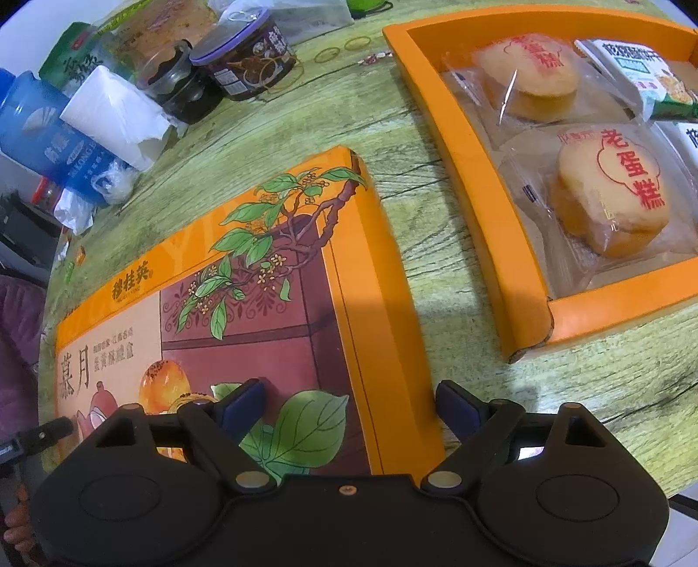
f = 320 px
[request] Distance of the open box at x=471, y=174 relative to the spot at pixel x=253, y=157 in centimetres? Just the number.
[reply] 22.3
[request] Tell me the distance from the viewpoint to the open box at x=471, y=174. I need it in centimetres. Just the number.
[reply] 12.1
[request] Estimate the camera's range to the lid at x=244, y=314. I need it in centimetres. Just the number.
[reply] 15.4
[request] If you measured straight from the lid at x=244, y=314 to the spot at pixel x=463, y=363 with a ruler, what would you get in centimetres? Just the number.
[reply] 11.1
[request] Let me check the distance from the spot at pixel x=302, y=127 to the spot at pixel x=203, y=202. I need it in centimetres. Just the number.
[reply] 11.6
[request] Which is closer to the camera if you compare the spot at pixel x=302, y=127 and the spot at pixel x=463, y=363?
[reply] spot at pixel x=463, y=363
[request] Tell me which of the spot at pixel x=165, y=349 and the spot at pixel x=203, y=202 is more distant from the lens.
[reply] spot at pixel x=203, y=202
